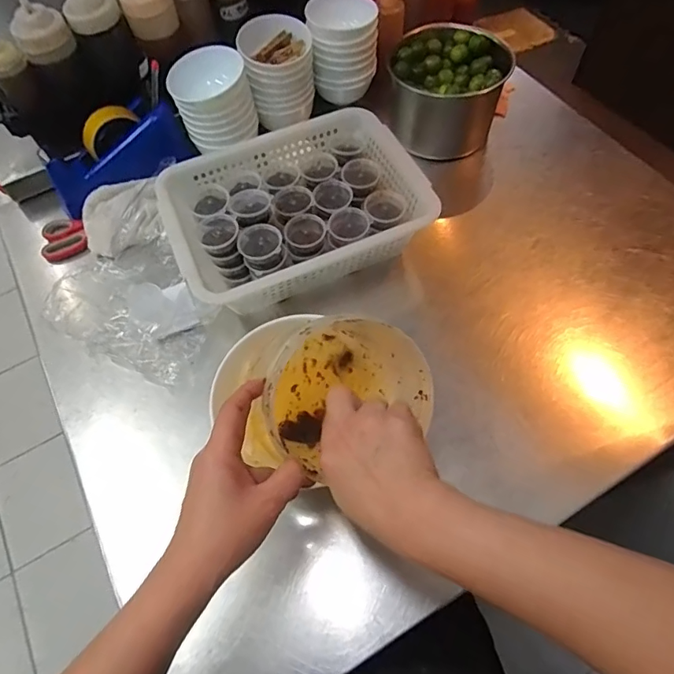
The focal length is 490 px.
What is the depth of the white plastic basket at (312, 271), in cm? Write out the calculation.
Edges: (174, 258), (422, 170)
Real span ≈ 34.6 cm
Apparent span = √((422 − 174)² + (258 − 170)²) = 263 px
Depth = focal length × real span / apparent span = 490 × 34.6 / 263 = 64.5 cm
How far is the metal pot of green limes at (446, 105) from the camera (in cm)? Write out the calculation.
Edges: (451, 22), (451, 161)
Real span ≈ 21.0 cm
Apparent span = 161 − 22 = 139 px
Depth = focal length × real span / apparent span = 490 × 21.0 / 139 = 74.0 cm
